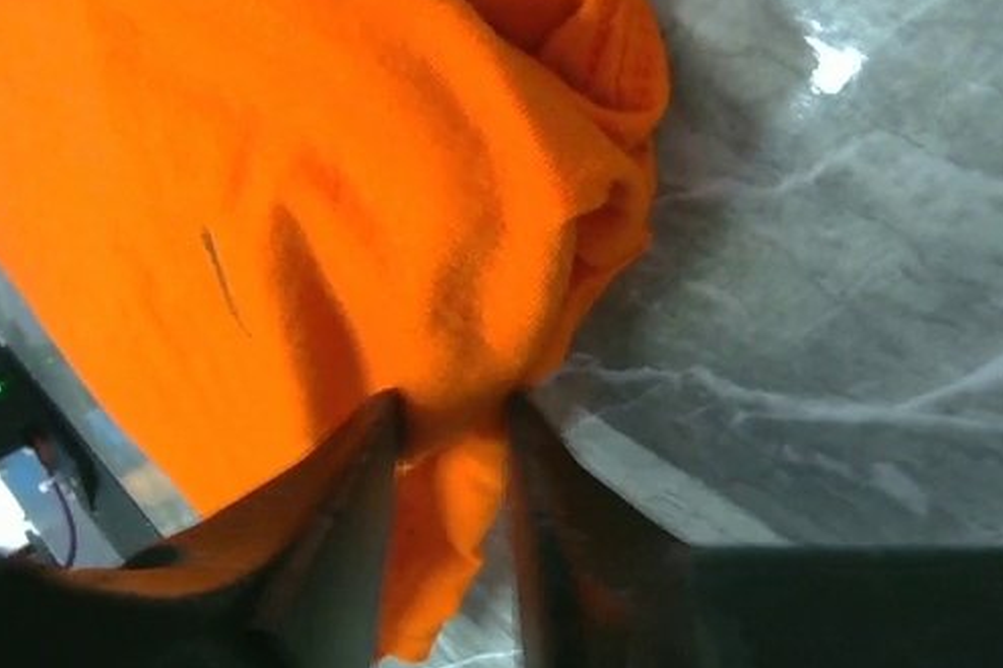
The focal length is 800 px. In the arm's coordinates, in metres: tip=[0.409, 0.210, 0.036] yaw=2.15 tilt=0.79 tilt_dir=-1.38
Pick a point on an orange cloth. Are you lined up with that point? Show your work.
Orange cloth: at (301, 173)
Where the gripper would land, going straight down: (450, 409)
Error right in the image ≈ -0.028 m
Error up in the image ≈ 0.041 m
Image right, in the arm's axes = (cos(yaw), sin(yaw)) = (cos(2.15), sin(2.15)) = (-0.547, 0.837)
Image up, in the arm's axes = (-sin(yaw), cos(yaw)) = (-0.837, -0.547)
Move = error right × image right + error up × image up = -0.028 × (-0.547, 0.837) + 0.041 × (-0.837, -0.547) = (-0.019, -0.046) m
New position = tip + move = (0.409, 0.210) + (-0.019, -0.046) = (0.390, 0.164) m
Distance to move = √((-0.019)² + (-0.046)²) = 0.050 m
Lined up (within 0.02 m)? 0.050 ≥ 0.02, so no
